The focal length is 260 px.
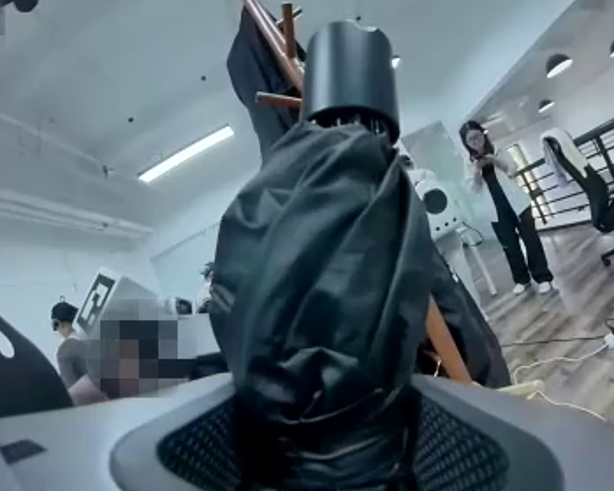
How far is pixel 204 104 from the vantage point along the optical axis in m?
3.355

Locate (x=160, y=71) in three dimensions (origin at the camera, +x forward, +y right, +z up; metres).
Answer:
(2.572, -1.694, 1.960)

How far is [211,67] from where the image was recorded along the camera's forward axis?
286.2 cm

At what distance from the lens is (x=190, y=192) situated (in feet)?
14.277

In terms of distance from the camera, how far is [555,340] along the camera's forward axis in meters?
1.167

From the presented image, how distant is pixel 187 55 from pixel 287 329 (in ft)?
11.679

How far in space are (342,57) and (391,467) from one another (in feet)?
0.503

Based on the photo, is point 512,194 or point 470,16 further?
point 470,16

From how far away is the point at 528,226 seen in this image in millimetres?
1729

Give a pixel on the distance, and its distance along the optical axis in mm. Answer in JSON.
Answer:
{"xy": [502, 203], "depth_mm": 1907}

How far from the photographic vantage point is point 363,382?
2.68 inches

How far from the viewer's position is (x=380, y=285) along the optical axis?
2.81 inches

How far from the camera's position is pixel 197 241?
4.107 meters

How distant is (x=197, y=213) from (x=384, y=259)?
14.774 ft

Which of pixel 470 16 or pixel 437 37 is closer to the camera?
pixel 470 16

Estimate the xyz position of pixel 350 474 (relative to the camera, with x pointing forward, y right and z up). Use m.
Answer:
(0.069, 0.012, -0.074)

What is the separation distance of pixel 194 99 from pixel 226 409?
3976mm

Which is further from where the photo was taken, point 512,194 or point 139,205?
point 139,205
